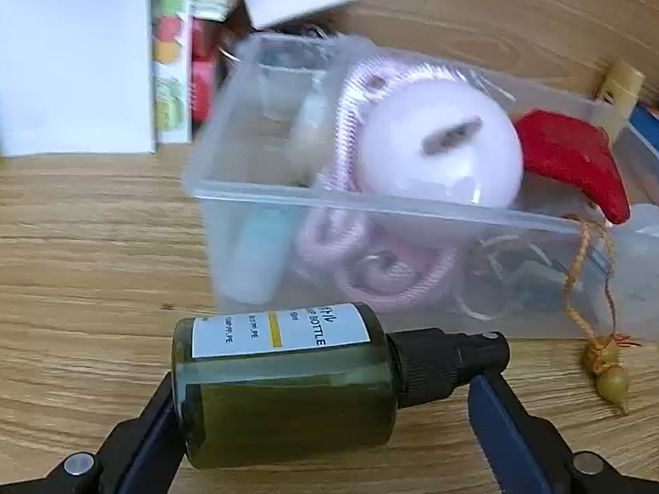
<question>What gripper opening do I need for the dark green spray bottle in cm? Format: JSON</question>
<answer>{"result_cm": 3.7}</answer>
